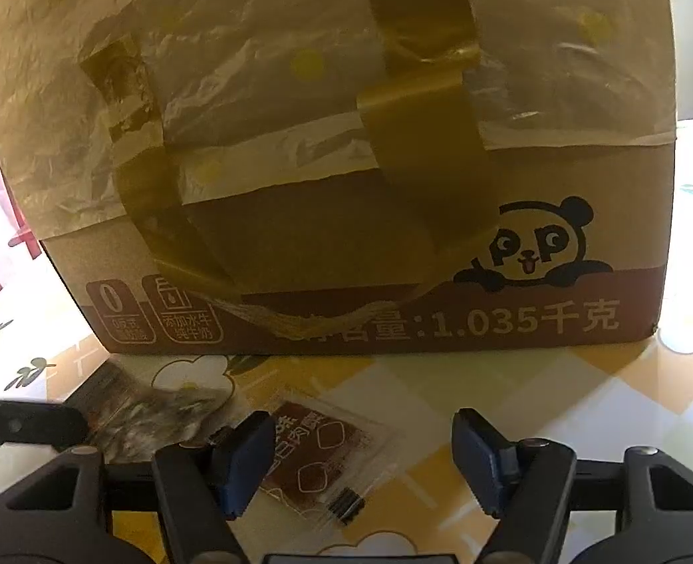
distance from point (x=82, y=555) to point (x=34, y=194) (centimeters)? 22.0 cm.
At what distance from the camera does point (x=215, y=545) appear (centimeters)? 6.0 cm.
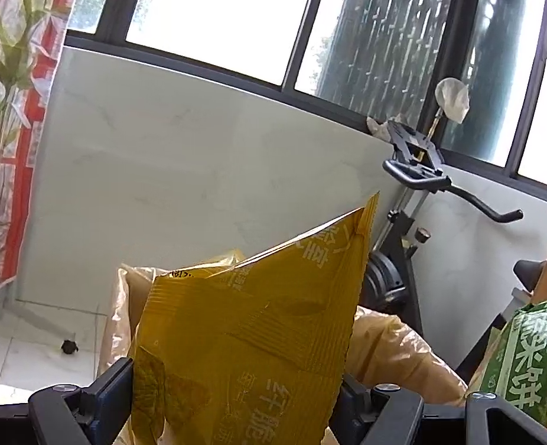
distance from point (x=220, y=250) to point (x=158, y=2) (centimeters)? 94.3 cm.
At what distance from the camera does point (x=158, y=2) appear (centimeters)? 141.8 cm.
